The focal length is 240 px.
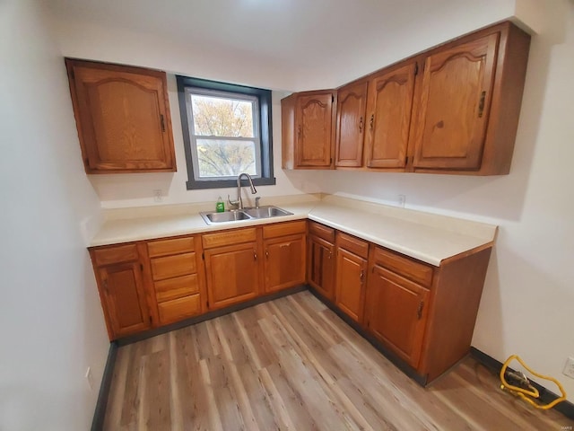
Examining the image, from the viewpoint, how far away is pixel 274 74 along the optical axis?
231 cm

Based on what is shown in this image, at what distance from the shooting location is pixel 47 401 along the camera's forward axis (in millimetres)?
873

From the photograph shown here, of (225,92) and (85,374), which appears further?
(225,92)

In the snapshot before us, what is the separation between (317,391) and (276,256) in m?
1.14

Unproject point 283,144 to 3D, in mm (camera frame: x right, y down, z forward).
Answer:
(-36, -819, 2723)

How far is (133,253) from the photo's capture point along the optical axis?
5.75ft

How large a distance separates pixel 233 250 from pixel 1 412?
1533mm

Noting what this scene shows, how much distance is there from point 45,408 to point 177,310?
1145mm

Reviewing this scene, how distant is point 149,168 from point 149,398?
1.61 m

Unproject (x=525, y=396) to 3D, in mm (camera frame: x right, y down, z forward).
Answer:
(1453, 1103, 1446)

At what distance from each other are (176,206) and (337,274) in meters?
1.68

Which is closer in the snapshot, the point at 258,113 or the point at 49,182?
the point at 49,182

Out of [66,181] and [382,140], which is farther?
[382,140]

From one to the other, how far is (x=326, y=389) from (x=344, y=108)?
2.24m

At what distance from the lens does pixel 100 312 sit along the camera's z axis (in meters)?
1.64

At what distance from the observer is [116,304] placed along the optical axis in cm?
176

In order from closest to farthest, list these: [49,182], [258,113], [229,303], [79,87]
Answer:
[49,182] < [79,87] < [229,303] < [258,113]

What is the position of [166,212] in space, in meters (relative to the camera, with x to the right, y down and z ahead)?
(-1.17, -0.03, 2.30)

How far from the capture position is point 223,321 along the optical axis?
7.09 ft

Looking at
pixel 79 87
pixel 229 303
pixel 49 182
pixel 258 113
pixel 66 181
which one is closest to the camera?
pixel 49 182

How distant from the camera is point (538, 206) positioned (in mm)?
1364

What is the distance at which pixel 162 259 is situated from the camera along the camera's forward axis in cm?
186

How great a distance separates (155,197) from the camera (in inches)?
88.6
